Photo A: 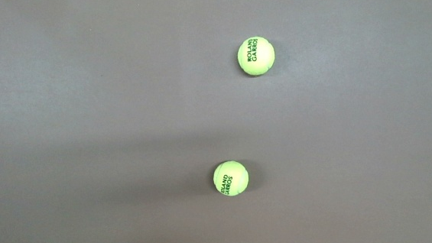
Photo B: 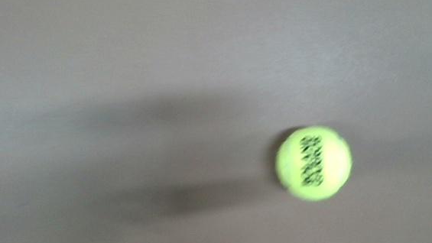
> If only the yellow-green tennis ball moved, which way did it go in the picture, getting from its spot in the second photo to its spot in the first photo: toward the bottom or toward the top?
toward the top
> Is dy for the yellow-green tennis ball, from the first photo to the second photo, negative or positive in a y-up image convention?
negative
